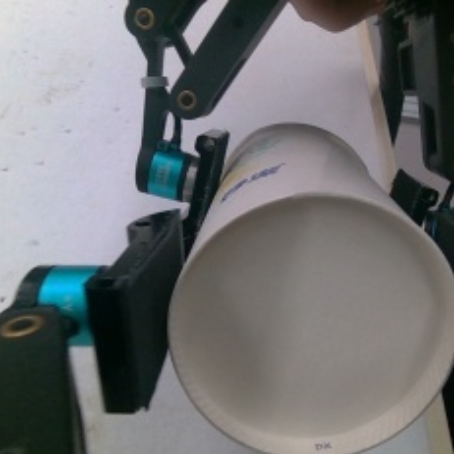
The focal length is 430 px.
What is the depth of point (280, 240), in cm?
7.4
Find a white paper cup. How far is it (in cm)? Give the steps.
Location: (313, 325)
Opposite edges: (194, 248), (452, 361)
Apparent span = sqrt((452 - 194)**2 + (361 - 248)**2) = 282 px
Real span ~ 5.1 cm
Distance from the camera = focal length * real span / apparent span = 430 * 5.1 / 282 = 7.8 cm
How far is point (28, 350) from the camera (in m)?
0.061
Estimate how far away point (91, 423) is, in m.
0.178
